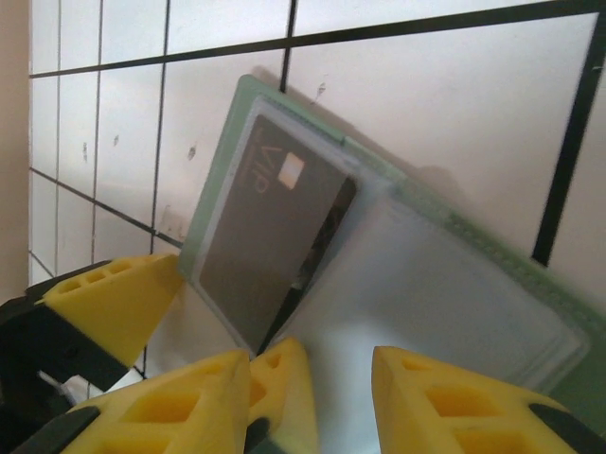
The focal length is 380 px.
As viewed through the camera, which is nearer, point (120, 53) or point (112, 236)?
point (120, 53)

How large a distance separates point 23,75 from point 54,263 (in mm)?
223

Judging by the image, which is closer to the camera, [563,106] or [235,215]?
[563,106]

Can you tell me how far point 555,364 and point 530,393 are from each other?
0.096 ft

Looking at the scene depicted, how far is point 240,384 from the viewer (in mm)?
82

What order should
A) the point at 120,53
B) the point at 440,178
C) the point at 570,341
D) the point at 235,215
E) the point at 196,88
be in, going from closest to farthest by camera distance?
1. the point at 570,341
2. the point at 440,178
3. the point at 235,215
4. the point at 196,88
5. the point at 120,53

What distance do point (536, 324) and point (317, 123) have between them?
0.293 feet

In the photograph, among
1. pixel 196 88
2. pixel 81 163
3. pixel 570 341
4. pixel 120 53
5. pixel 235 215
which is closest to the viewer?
pixel 570 341

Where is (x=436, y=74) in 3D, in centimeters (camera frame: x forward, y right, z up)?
(10.7, 3.8, 4.5)

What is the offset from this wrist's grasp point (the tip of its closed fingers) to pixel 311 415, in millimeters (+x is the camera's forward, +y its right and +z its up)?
(20, 0, -22)

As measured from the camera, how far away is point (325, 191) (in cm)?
12.6

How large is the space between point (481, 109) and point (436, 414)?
0.078 meters

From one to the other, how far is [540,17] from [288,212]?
3.56 inches

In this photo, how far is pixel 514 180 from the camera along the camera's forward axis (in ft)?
0.310

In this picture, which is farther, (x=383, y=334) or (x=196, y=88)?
(x=196, y=88)

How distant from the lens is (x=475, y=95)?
0.100 m

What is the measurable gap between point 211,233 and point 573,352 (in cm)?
13.7

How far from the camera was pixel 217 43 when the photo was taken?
176 millimetres

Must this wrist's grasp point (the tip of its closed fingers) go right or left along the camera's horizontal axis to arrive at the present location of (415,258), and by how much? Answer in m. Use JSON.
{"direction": "right", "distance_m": 0.031}

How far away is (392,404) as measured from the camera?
2.92 inches

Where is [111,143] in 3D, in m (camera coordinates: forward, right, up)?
(0.266, -0.137, 0.063)

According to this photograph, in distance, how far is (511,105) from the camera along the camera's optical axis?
0.309 ft

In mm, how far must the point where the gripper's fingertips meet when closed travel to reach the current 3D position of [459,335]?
42

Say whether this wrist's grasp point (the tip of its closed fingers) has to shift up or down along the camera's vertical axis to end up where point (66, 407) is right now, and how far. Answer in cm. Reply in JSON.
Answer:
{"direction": "down", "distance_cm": 4.0}

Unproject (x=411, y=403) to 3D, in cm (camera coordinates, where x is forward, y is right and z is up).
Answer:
(6.4, 1.9, -3.0)

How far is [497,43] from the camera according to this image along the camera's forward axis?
95mm

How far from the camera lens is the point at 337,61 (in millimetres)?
130
